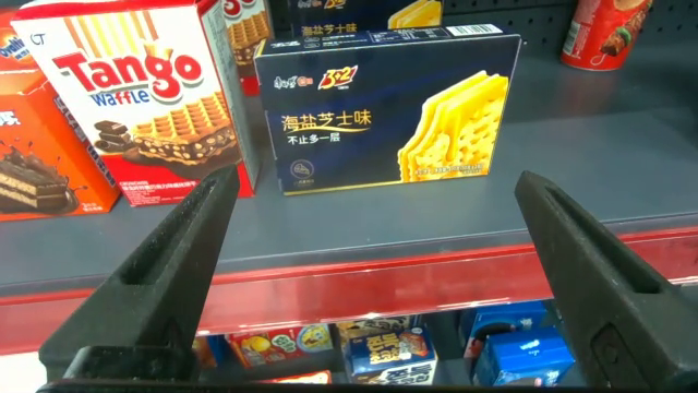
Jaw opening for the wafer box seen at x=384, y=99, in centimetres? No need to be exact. Something like 10 centimetres.
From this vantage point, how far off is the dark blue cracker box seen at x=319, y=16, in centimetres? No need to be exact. Its depth is about 35 centimetres.
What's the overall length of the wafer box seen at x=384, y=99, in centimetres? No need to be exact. Approximately 15 centimetres.
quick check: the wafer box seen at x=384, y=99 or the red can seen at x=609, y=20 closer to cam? Pretty sure it's the wafer box.
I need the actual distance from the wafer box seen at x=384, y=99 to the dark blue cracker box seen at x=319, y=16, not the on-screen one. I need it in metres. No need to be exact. Close to 0.19 metres.
